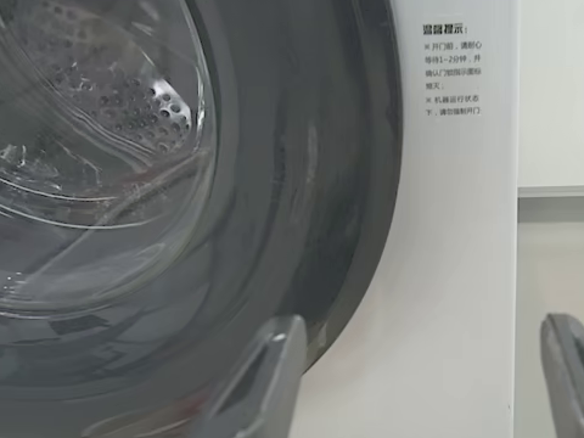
Query: Estimate depth: point [93, 215].
[A] 76.6 cm
[B] 44.4 cm
Result: B
Query: distance from camera to point [414, 302]?
[A] 80.9 cm
[B] 38.3 cm
[C] 8.6 cm
[D] 18.1 cm
Result: B
Query: Please tell me the depth of point [565, 224] as seen from the camera.
[A] 101.6 cm
[B] 70.6 cm
[C] 49.1 cm
Result: A
Query: How far from the camera would you say point [146, 144] is?
[A] 41.3 cm
[B] 19.1 cm
Result: A
Query: How far from the camera would you say point [66, 211] is?
[A] 87.6 cm
[B] 45.2 cm
Result: B
Query: Which has the larger depth value, point [212, 252] or point [578, 163]?
[A] point [578, 163]
[B] point [212, 252]
Result: A
Query: Between point [565, 224] and point [146, 144], what's the distance?
[A] 142.8 cm
[B] 48.1 cm
[C] 82.9 cm
Result: C
